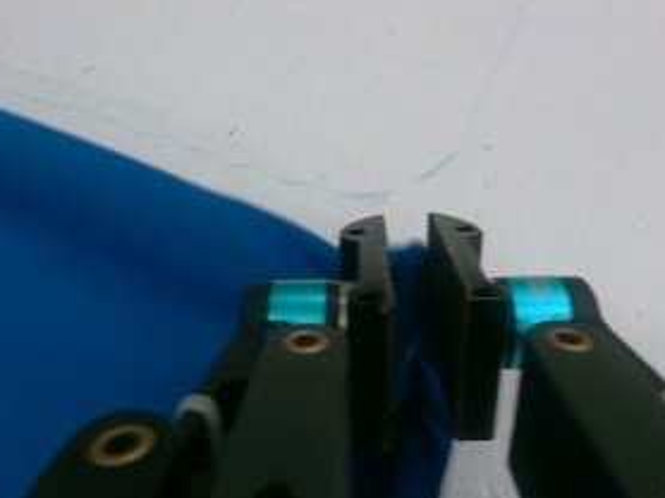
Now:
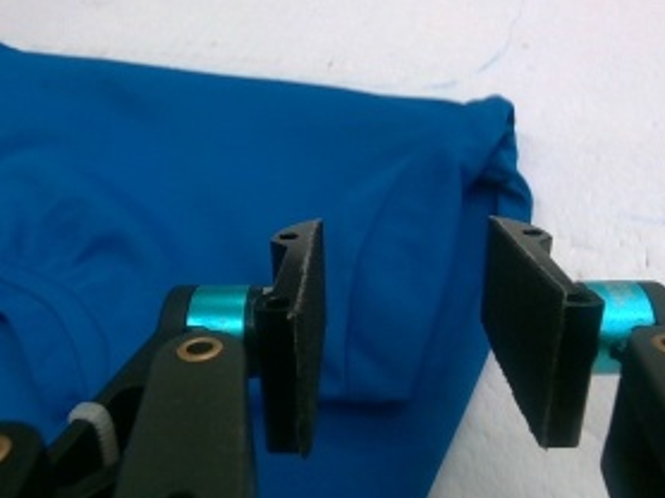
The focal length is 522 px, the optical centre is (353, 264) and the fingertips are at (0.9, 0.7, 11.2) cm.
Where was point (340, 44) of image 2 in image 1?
[252, 100]
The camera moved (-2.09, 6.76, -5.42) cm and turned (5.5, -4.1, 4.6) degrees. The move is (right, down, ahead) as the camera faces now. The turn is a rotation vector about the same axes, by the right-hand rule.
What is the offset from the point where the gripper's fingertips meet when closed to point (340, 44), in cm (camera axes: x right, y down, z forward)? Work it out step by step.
Match in image 1: (252, 100)
Lens distortion: small
Without the rotation = (252, 100) rotated by (-5.5, 4.1, -4.6) degrees = (282, 162)
Shift in y = 162 − 44 = 118 px
Pixels from centre = 162 − 264 = -102 px
Depth = (focal length × move down − pixels from centre × move ahead) ÷ shift = (522 × 6.76 − (-102) × (-5.42)) ÷ 118 = (3528.72 − 552.84) ÷ 118 = 2975.88 ÷ 118 = 25.2 cm
Right of the camera = (x − centre x) × depth ÷ focal length = (340 − 353) × 25.2 ÷ 522 = -0.6 cm
Down from the camera = (y − centre y) × depth ÷ focal length = (44 − 264) × 25.2 ÷ 522 = -10.6 cm
From the fingertips = (right, down, depth) − fingertips = (-0.6, -10.6, 25.2) − (0.9, 0.7, 11.2) = (-1.5, -11.3, 14.0) cm
Between the fingers? no
